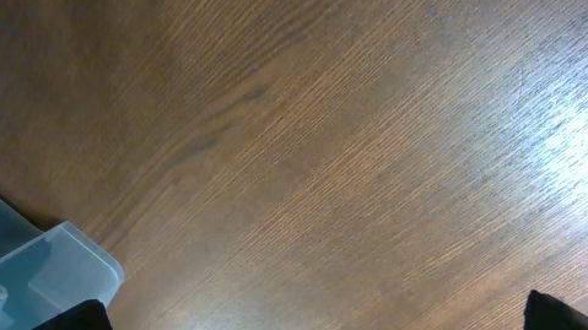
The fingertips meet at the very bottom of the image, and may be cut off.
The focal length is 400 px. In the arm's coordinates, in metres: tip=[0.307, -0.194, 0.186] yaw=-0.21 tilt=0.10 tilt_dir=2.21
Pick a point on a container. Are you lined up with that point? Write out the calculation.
Container: pixel (1, 274)
Going straight down, the gripper lands at: (322, 127)
Error right in the image ≈ -0.223 m
Error up in the image ≈ -0.099 m
Image right, in the arm's axes = (cos(yaw), sin(yaw)) = (cos(-0.21), sin(-0.21)) = (0.978, -0.208)
Image up, in the arm's axes = (-sin(yaw), cos(yaw)) = (0.208, 0.978)
Move = error right · image right + error up · image up = -0.223 · (0.978, -0.208) + (-0.099) · (0.208, 0.978) = (-0.239, -0.050) m
Goal = tip + move = (0.307, -0.194) + (-0.239, -0.050) = (0.068, -0.244) m
Length of the move = √((-0.239)² + (-0.050)²) = 0.244 m
Lined up (within 0.02 m)? 0.244 ≥ 0.02, so no
